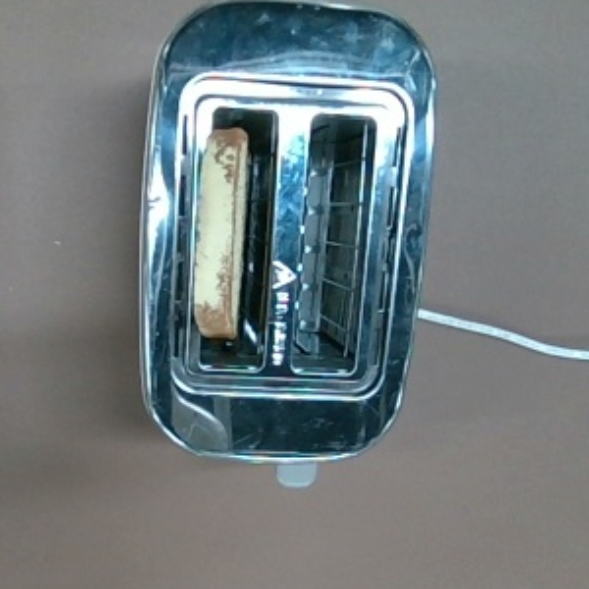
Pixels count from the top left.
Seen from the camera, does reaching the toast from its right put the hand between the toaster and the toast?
yes

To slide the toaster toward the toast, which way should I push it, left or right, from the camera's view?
left

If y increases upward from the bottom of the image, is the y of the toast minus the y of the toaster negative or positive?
positive

